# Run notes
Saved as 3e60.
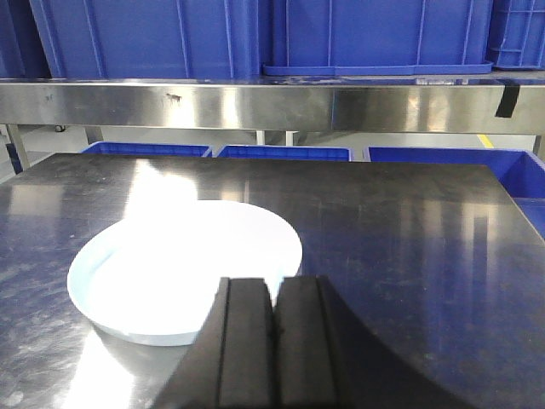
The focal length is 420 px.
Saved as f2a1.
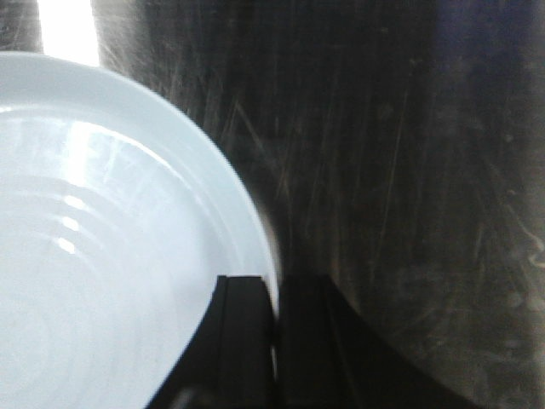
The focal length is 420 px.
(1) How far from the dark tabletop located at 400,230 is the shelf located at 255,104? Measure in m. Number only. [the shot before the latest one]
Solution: 0.250
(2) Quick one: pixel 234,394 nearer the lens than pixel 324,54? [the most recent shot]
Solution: Yes
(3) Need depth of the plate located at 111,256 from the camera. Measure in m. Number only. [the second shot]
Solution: 0.139
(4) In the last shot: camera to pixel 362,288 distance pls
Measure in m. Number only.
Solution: 0.139
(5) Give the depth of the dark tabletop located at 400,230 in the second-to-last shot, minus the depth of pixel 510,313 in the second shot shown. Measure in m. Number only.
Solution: 0.280
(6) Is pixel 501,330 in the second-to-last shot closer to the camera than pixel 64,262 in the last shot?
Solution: No
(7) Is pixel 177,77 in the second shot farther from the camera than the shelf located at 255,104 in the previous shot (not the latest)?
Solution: No
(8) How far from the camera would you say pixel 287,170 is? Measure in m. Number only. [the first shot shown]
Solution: 0.555
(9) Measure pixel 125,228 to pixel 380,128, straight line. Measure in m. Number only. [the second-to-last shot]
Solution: 0.326
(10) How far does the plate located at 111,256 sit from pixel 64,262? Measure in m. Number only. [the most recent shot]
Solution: 0.016
